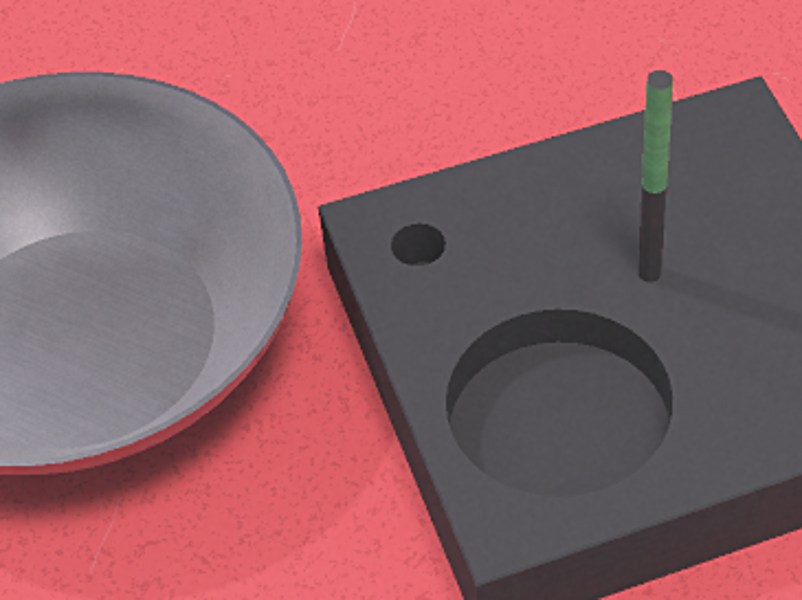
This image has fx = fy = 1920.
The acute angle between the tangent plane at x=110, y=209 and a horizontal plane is 43 degrees.
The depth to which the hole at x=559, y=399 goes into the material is 1.2 cm.
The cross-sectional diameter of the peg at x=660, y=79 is 0.5 cm.
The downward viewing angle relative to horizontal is 52 degrees.
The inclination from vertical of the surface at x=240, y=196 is 37 degrees.
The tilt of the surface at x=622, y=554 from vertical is 0 degrees.
